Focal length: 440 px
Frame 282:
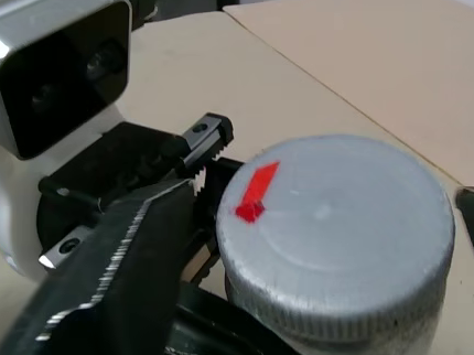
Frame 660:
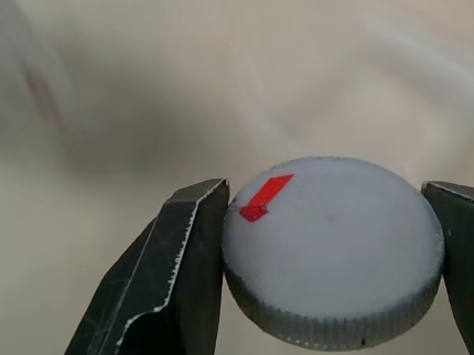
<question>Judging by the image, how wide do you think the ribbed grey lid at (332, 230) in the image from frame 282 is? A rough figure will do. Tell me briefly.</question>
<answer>It measures about 2 inches.</answer>
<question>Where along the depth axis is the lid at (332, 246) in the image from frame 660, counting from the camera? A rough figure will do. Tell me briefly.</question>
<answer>3 inches from the camera.</answer>
